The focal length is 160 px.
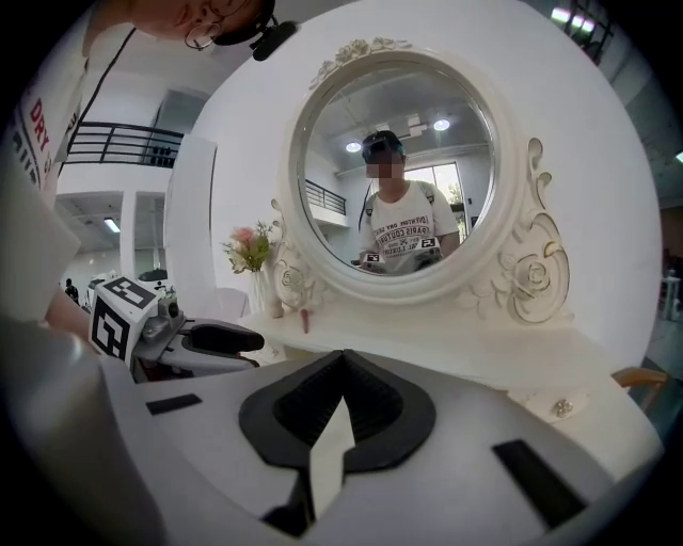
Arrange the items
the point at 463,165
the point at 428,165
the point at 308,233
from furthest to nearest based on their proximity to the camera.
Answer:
the point at 308,233 → the point at 428,165 → the point at 463,165

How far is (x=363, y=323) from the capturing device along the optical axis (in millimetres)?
327

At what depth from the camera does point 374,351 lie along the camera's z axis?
0.786 feet

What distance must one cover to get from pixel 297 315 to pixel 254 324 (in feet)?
0.373

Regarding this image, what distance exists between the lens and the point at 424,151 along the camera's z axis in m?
0.255

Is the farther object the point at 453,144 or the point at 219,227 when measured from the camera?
the point at 219,227

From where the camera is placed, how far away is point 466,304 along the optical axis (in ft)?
0.749

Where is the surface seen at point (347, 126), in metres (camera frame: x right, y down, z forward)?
(0.011, -0.367, 0.325)

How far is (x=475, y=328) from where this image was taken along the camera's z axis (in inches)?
8.76

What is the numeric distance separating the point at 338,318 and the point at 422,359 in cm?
20.1

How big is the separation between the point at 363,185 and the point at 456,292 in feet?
0.931

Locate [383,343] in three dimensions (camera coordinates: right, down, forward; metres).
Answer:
(0.070, 0.125, 0.260)

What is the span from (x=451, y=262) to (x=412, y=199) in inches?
5.49

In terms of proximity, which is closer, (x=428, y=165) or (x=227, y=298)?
(x=428, y=165)

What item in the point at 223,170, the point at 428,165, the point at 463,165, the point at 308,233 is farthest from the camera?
the point at 223,170

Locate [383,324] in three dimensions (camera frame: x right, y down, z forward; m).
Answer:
(0.080, 0.106, 0.305)

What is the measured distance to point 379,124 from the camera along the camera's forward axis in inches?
11.40

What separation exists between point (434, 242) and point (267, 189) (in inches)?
19.82

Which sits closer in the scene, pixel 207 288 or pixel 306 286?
pixel 306 286

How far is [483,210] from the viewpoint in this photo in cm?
21.0

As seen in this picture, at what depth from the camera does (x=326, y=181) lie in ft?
1.210

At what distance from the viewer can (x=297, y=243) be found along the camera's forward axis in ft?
1.284

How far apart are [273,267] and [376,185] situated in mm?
357
